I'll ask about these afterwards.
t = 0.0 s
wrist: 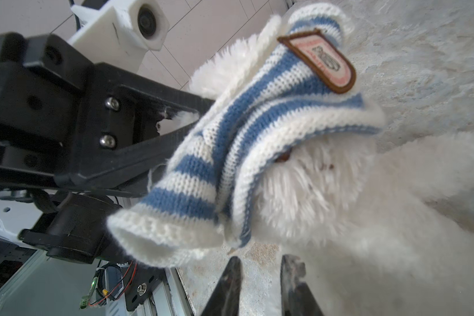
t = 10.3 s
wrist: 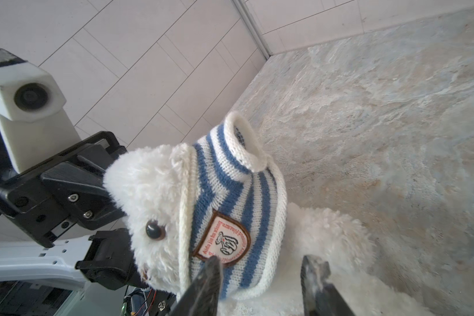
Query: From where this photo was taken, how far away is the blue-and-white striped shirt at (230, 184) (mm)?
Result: 120 mm
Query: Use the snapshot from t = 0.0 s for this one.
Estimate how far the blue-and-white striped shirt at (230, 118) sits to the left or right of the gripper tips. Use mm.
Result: 9 mm left
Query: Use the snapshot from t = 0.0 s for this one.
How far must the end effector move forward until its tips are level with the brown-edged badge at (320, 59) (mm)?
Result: 23 mm
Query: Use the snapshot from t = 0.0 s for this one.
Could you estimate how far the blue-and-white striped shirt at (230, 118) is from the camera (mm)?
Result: 75 mm
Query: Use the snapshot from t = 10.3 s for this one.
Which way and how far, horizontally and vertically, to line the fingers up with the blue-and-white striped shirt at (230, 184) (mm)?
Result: 15 mm left, then 18 mm up
